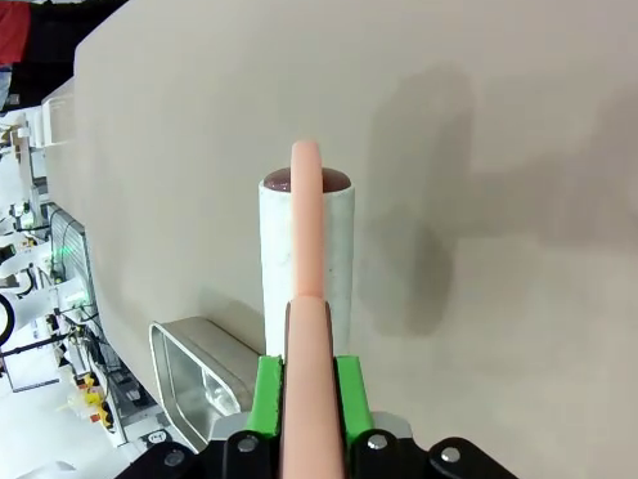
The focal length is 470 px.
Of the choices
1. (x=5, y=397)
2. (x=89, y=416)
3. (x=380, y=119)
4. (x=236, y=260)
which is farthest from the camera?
(x=5, y=397)

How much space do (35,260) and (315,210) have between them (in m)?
2.751

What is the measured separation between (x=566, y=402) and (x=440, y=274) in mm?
92

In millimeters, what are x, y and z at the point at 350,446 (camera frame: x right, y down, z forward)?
(8, 50, 106)

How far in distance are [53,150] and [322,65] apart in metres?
2.176

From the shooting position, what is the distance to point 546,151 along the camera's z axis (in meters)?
0.183

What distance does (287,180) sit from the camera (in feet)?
0.635

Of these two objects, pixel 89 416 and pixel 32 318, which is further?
pixel 89 416

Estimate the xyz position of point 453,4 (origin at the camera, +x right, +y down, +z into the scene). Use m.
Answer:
(0.064, -0.114, 0.201)

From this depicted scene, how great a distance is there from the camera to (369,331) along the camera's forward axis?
28.6 centimetres

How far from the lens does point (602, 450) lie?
17.6cm

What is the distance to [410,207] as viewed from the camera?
0.245m

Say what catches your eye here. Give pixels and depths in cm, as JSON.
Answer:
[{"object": "roller", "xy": [308, 253], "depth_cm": 16.4}]

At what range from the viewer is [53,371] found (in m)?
2.620

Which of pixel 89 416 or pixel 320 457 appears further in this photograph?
pixel 89 416

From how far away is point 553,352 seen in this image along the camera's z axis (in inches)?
7.60

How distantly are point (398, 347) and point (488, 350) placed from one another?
6.2cm

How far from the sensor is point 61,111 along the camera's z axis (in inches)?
61.12
